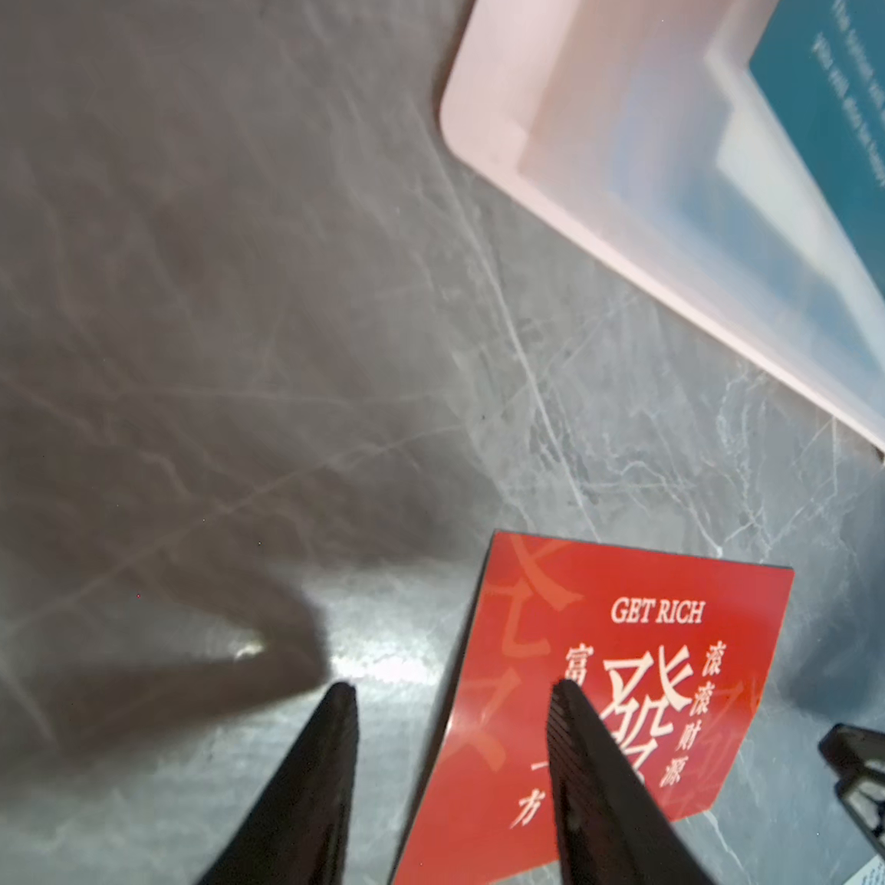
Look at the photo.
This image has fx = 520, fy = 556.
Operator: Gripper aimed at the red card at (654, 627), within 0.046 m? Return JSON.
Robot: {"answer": false}
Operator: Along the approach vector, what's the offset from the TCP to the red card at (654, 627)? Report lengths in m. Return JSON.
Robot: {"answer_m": 0.048}
